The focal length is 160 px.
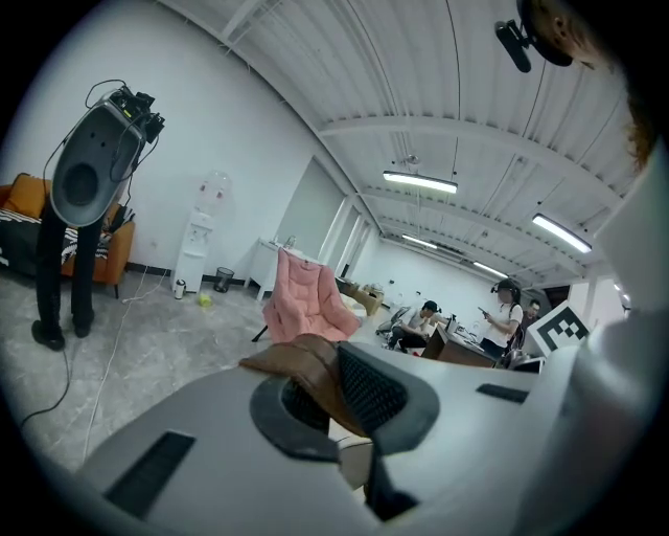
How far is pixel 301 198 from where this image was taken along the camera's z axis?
2654 mm

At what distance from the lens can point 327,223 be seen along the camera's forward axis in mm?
3543

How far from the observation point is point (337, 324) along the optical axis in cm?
121.9

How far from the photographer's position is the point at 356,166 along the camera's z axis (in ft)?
9.643

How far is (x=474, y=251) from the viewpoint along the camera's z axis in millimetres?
3497

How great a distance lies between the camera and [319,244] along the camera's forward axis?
357.2 centimetres

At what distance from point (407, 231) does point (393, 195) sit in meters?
1.651

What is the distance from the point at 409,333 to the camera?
7.201 ft

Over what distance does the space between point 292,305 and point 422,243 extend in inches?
182.13

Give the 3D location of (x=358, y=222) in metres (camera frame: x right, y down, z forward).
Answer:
(0.721, -1.298, 4.586)

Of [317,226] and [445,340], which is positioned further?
[317,226]

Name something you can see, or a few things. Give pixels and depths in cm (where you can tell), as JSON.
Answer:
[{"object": "strap", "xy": [303, 363]}, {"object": "chair", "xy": [301, 299], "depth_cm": 134.4}]

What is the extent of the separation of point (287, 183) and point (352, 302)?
8.188 ft

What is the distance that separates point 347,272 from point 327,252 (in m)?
1.359

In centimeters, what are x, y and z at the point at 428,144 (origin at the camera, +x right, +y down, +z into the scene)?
(125.7, -161.6, 161.4)

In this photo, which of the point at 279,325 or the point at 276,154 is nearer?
the point at 279,325

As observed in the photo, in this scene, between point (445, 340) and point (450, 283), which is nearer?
point (445, 340)

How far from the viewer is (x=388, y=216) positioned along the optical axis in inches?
183.78
